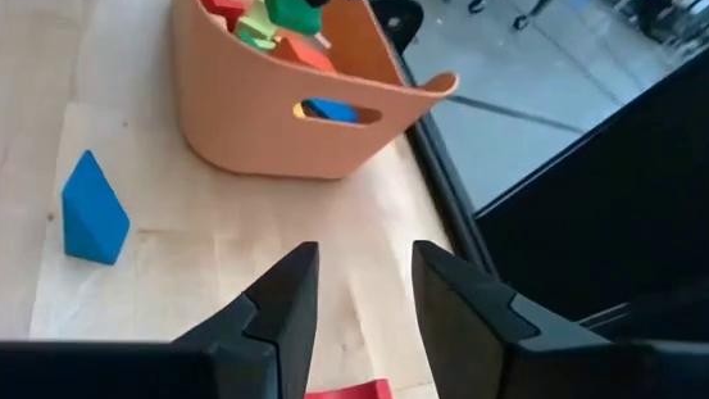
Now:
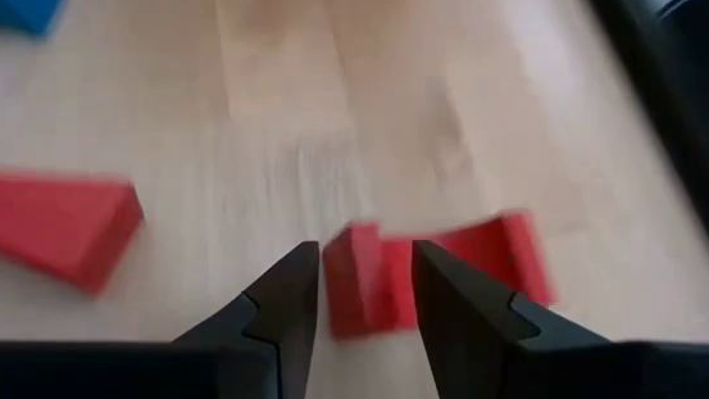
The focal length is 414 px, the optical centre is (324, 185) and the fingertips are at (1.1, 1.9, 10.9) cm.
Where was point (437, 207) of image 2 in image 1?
[341, 371]
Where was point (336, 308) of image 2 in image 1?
out of view
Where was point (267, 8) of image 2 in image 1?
[243, 232]
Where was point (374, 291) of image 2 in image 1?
out of view
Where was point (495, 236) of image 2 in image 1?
[371, 394]
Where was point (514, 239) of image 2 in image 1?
out of view
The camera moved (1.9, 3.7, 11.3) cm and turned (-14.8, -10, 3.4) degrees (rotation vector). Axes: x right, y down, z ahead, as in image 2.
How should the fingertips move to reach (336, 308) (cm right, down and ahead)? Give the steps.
Same point in image 1: out of view, so can't triangulate
Depth by eye ≈ 12.2 cm
Right of the camera = (x − centre x) × depth / focal length = (336 − 324) × 12.2 / 414 = 0.4 cm
Down from the camera = (y − centre y) × depth / focal length = (308 − 185) × 12.2 / 414 = 3.6 cm
Offset = (right, down, depth) − fingertips = (0.4, 3.6, 12.2) − (1.1, 1.9, 10.9) = (-0.7, 1.7, 1.3) cm
Would the fingertips close on that exact spot? no
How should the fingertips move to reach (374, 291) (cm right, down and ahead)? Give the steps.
Same point in image 1: out of view, so can't triangulate
Depth by eye ≈ 10.9 cm
Right of the camera = (x − centre x) × depth / focal length = (374 − 324) × 10.9 / 414 = 1.3 cm
Down from the camera = (y − centre y) × depth / focal length = (291 − 185) × 10.9 / 414 = 2.8 cm
Offset = (right, down, depth) − fingertips = (1.3, 2.8, 10.9) − (1.1, 1.9, 10.9) = (0.2, 0.9, 0.0) cm
Would the fingertips close on that exact spot? yes
